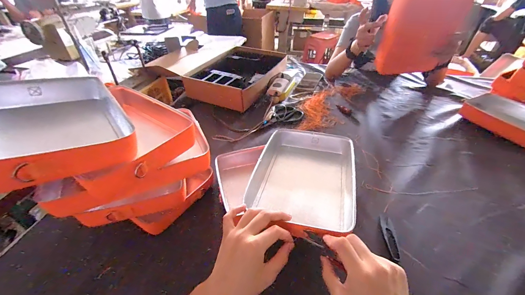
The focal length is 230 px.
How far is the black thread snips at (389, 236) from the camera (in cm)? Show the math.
Edge pixels: (383, 214), (398, 262)
Physical span ~ 9.5 cm
Span in pixels = sqrt((398 - 383)**2 + (262 - 214)**2) = 50 px
Depth = focal length * physical span / span in pixels = 230 * 9.5 / 50 = 43.7 cm
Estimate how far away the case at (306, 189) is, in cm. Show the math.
Edge pixels: (244, 191), (355, 191)
Physical span ~ 22.8 cm
Span in pixels = 355 - 244 = 111 px
Depth = focal length * physical span / span in pixels = 230 * 22.8 / 111 = 47.2 cm
